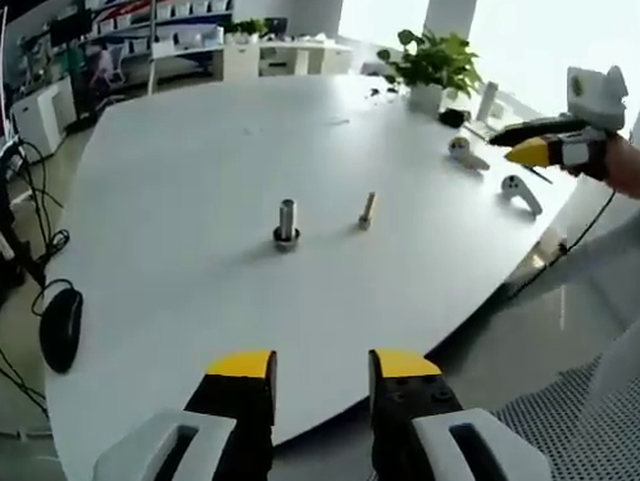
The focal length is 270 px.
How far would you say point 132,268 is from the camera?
0.292m

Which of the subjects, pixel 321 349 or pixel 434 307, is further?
pixel 434 307

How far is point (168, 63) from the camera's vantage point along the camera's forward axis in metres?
3.517

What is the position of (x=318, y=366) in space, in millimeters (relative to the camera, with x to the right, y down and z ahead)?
(-1, 125, 250)

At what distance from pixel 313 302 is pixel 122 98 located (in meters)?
4.441

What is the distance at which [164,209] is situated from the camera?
0.376 m

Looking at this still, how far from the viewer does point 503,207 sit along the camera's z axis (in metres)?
0.510

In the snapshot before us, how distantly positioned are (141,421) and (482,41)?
3.134 metres

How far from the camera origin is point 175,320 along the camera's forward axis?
0.852ft

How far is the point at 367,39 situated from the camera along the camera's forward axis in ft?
9.879

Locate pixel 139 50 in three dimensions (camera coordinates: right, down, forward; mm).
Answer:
(-3173, -3285, 3063)

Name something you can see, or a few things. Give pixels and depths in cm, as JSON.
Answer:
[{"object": "smaller brass-toned pin", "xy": [367, 213], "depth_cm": 39.0}, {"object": "threaded stud", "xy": [286, 223], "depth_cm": 32.4}, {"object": "white table", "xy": [210, 303], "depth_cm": 28.2}]

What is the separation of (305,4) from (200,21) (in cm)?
194.1

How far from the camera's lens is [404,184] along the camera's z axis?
1.647ft

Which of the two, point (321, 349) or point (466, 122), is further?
point (466, 122)

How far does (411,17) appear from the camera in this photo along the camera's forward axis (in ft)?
7.647

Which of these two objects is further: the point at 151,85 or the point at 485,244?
the point at 151,85

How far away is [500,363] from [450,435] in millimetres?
297
